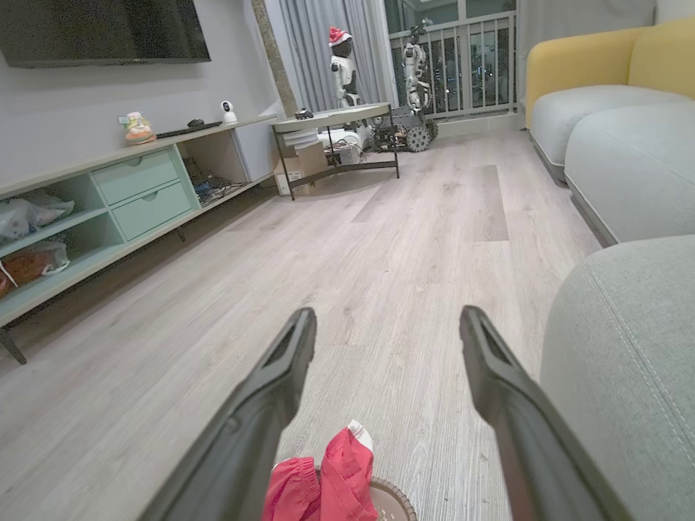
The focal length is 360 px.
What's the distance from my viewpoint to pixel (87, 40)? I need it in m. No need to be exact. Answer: 1.80m
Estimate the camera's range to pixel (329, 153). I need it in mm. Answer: 2848mm
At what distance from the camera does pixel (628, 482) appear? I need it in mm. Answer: 255mm
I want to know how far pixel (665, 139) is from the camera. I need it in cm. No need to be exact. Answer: 83cm
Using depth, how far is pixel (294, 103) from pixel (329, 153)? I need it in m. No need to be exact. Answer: 0.56m
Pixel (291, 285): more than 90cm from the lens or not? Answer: yep
